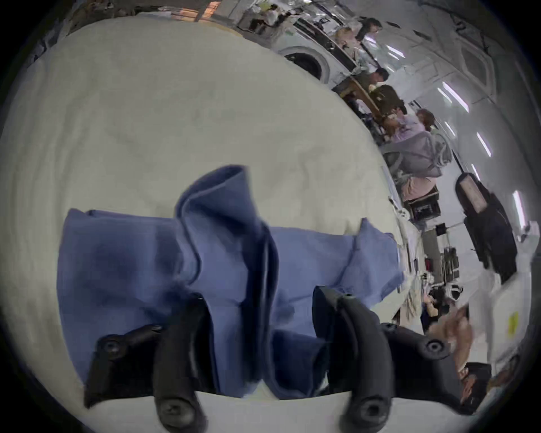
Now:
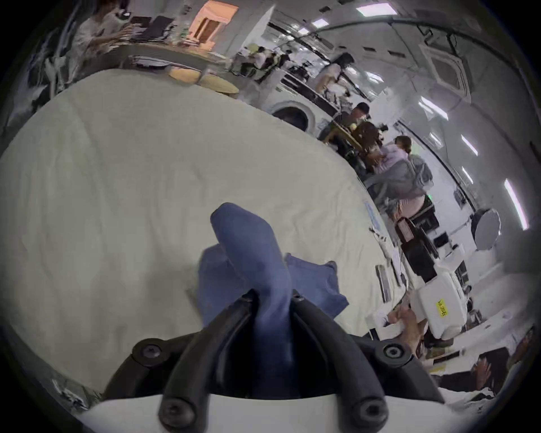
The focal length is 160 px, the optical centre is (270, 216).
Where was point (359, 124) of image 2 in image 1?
[379, 86]
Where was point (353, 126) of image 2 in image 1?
[372, 87]
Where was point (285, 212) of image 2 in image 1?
[292, 145]
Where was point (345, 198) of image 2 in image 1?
[364, 155]
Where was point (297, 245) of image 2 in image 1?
[309, 199]
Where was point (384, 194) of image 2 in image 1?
[398, 166]
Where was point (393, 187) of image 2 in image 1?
[408, 162]
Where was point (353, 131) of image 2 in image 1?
[371, 93]
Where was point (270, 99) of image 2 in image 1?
[281, 42]
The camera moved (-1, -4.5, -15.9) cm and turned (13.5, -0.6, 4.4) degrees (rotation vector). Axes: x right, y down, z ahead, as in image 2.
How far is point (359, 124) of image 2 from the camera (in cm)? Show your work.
Match in image 1: (379, 86)
Lens distortion: too large to triangulate
Depth ~ 127.4 cm
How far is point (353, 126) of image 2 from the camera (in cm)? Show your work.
Match in image 1: (372, 87)
Lens distortion: too large to triangulate
Depth ~ 131.3 cm
